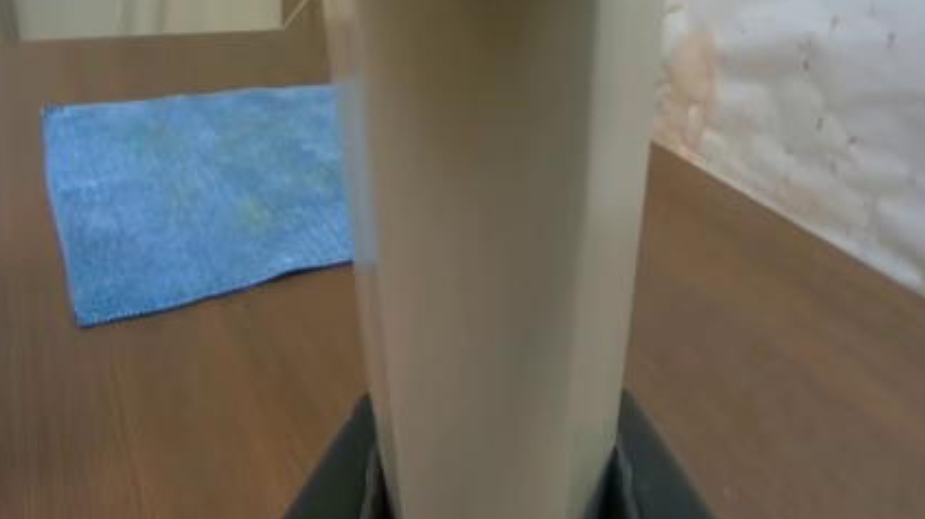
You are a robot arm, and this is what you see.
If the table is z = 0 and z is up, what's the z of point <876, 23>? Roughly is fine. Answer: Its height is 160 mm.
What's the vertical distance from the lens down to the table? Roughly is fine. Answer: It's 257 mm up.
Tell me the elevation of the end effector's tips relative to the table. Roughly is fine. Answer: I'd estimate 185 mm.
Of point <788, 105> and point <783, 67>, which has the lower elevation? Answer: It's point <788, 105>.
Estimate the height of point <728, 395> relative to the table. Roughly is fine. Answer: It's 0 mm up.
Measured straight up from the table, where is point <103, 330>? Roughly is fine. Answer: It's 0 mm up.
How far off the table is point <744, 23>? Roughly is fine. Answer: It's 130 mm up.
